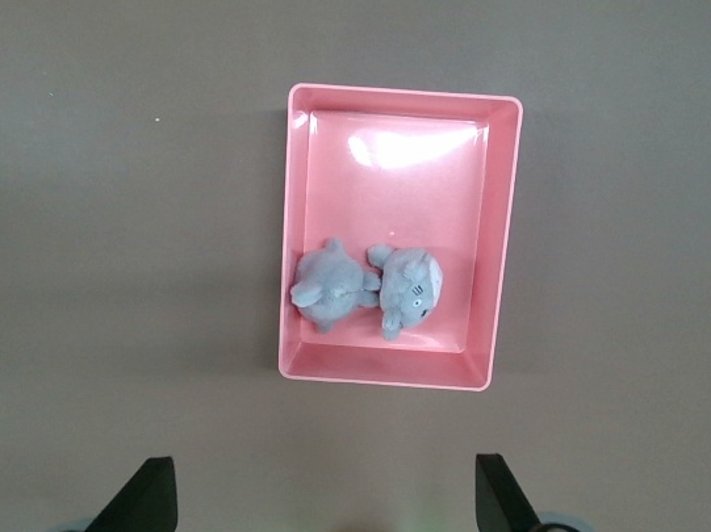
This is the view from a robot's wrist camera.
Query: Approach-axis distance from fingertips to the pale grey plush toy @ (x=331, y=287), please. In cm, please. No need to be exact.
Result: 43 centimeters
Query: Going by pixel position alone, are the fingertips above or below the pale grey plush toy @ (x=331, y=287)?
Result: Below
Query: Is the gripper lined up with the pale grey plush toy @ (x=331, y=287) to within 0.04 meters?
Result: Yep
